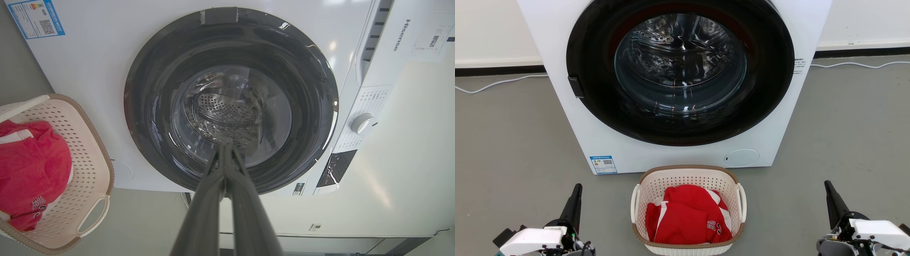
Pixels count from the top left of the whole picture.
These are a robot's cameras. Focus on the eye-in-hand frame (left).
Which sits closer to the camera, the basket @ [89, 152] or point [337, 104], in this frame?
point [337, 104]
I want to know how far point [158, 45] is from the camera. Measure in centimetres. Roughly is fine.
32
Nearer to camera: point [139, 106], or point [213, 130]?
point [139, 106]
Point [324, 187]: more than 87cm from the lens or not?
no
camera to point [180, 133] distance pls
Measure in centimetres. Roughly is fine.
47
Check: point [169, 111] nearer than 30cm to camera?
no
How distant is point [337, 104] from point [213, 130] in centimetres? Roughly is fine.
31
